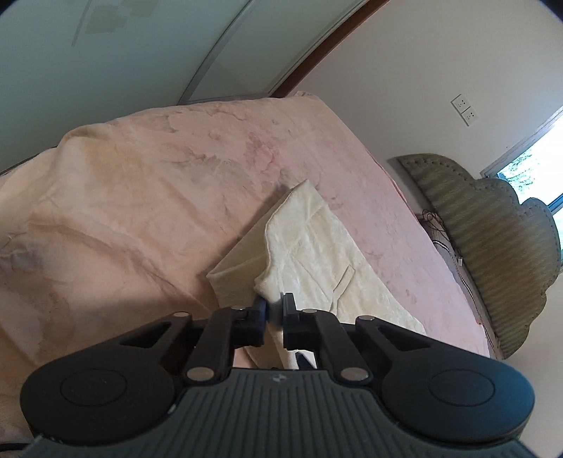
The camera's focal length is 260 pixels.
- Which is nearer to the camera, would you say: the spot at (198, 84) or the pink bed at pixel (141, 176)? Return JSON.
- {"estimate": "pink bed at pixel (141, 176)"}
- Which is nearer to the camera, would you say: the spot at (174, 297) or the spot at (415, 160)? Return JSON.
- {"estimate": "spot at (174, 297)"}
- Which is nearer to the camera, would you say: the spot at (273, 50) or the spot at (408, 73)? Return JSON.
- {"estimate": "spot at (273, 50)"}
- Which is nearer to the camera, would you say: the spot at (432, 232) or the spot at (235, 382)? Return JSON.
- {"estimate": "spot at (235, 382)"}
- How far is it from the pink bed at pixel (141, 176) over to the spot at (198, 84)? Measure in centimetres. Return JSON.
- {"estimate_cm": 79.4}
